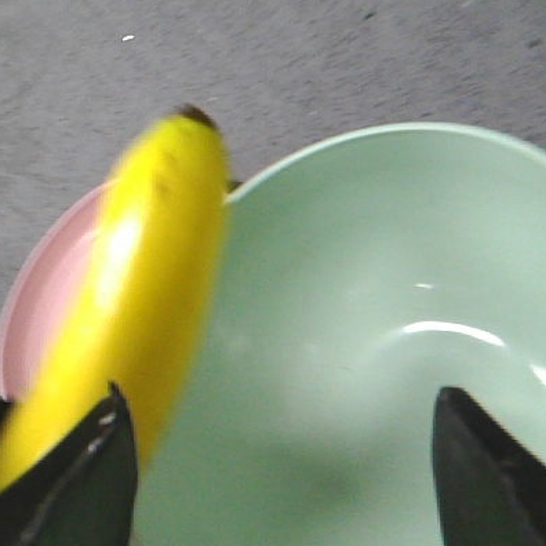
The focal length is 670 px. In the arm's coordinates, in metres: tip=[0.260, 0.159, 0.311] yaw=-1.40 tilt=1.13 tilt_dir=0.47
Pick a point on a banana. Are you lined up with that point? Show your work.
Banana: at (133, 326)
Where the gripper would land, going straight down: below the image
Error right in the image: about -0.055 m
Error up in the image: about 0.053 m
Image right, in the arm's axes = (cos(yaw), sin(yaw)) = (cos(-1.40), sin(-1.40)) = (0.170, -0.985)
Image up, in the arm's axes = (-sin(yaw), cos(yaw)) = (0.985, 0.170)
Move = error right * image right + error up * image up = -0.055 * (0.170, -0.985) + 0.053 * (0.985, 0.170) = (0.043, 0.063) m
New position = tip + move = (0.260, 0.159) + (0.043, 0.063) = (0.303, 0.222) m
Distance to move = sqrt(0.043^2 + 0.063^2) = 0.076 m
Lined up (within 0.02 m)? 0.076 >= 0.02, so no
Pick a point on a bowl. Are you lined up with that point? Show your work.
Bowl: at (408, 259)
Where the gripper would land, going straight down: below the image
Error right in the image: about -0.011 m
Error up in the image: about 0.134 m
Image right, in the arm's axes = (cos(yaw), sin(yaw)) = (cos(-1.40), sin(-1.40)) = (0.170, -0.985)
Image up, in the arm's axes = (-sin(yaw), cos(yaw)) = (0.985, 0.170)
Move = error right * image right + error up * image up = -0.011 * (0.170, -0.985) + 0.134 * (0.985, 0.170) = (0.130, 0.034) m
New position = tip + move = (0.260, 0.159) + (0.130, 0.034) = (0.390, 0.193) m
Distance to move = sqrt(0.130^2 + 0.034^2) = 0.134 m
Lined up (within 0.02 m)? 0.134 >= 0.02, so no
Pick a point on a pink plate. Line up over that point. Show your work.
Pink plate: at (35, 310)
Where the gripper would land, going straight down: below the image
Error right in the image: about -0.295 m
Error up in the image: about 0.231 m
Image right, in the arm's axes = (cos(yaw), sin(yaw)) = (cos(-1.40), sin(-1.40)) = (0.170, -0.985)
Image up, in the arm's axes = (-sin(yaw), cos(yaw)) = (0.985, 0.170)
Move = error right * image right + error up * image up = -0.295 * (0.170, -0.985) + 0.231 * (0.985, 0.170) = (0.177, 0.330) m
New position = tip + move = (0.260, 0.159) + (0.177, 0.330) = (0.437, 0.489) m
Distance to move = sqrt(0.177^2 + 0.330^2) = 0.374 m
Lined up to begin with (within 0.02 m)? 0.374 >= 0.02, so no
